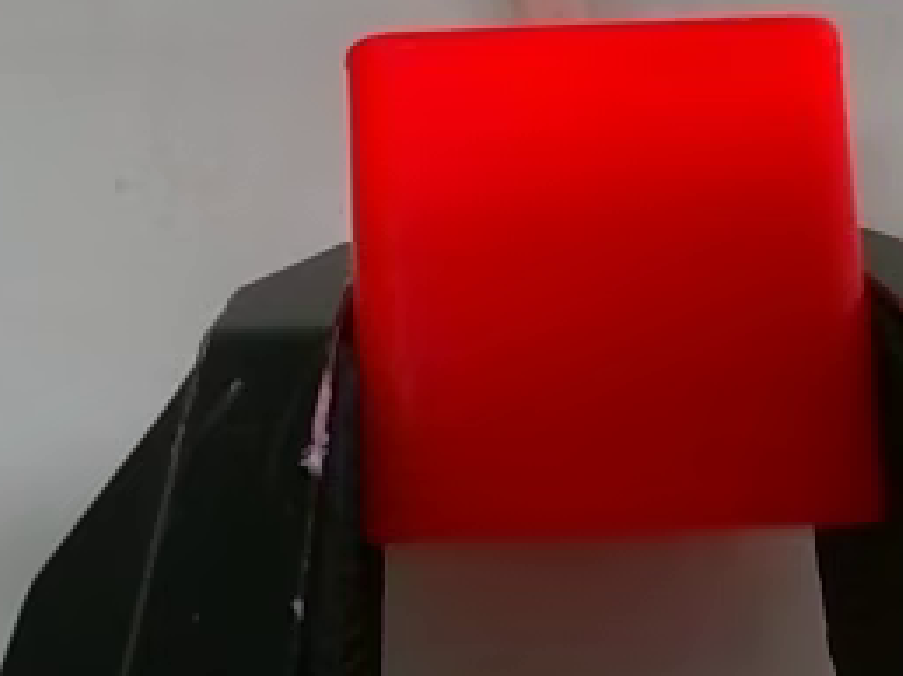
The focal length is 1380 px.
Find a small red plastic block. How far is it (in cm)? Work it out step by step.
Location: (610, 257)
Opposite edges: (599, 27), (626, 534)
Apparent size = √((626 - 599)² + (534 - 27)²) = 508 px
Actual size ≈ 2.9 cm
Depth = focal length × actual size / apparent size = 1380 × 2.9 / 508 = 7.9 cm
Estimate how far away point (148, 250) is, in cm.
10.4
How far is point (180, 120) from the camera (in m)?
0.107
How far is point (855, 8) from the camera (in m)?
0.108
